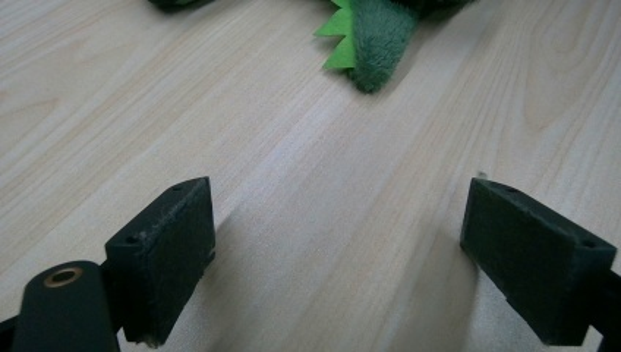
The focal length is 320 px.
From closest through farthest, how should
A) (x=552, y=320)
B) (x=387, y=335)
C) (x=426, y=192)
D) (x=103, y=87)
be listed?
1. (x=552, y=320)
2. (x=387, y=335)
3. (x=426, y=192)
4. (x=103, y=87)

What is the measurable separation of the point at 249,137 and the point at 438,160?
0.236 ft

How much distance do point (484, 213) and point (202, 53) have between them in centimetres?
13.0

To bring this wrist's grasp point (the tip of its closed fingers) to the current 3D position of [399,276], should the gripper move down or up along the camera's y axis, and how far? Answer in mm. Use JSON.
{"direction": "down", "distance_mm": 24}

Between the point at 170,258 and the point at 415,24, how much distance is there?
0.427ft

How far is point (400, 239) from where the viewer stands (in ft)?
0.341

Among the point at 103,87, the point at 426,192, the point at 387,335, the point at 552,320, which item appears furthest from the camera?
the point at 103,87

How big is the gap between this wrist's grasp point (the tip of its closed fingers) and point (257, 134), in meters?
0.040

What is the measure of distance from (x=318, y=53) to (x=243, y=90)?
39 millimetres

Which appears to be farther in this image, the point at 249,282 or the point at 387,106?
the point at 387,106

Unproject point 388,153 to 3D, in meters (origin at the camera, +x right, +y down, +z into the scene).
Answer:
(0.029, -0.009, 0.119)

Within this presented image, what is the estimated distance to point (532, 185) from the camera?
113 mm

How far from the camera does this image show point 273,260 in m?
0.101

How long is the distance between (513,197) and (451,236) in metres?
0.035

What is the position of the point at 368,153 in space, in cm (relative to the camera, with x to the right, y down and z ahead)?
(2.2, -0.9, 11.9)

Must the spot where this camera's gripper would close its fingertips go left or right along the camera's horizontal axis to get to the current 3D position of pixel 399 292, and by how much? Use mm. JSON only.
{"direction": "right", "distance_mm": 17}

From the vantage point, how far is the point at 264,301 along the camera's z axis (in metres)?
0.095

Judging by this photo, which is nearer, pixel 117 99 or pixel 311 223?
pixel 311 223

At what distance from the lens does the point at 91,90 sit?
0.439 ft

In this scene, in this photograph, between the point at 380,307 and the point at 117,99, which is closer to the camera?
the point at 380,307

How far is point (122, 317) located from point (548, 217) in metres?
0.086

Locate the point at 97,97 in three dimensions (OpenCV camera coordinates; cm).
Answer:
(-8.9, -3.3, 13.2)

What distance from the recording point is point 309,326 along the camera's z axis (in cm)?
9.2

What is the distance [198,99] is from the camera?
13.2cm

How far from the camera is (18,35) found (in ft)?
0.491

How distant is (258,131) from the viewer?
4.89 inches

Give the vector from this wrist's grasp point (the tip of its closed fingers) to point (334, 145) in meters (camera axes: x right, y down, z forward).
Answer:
(0.000, -0.019, 0.008)
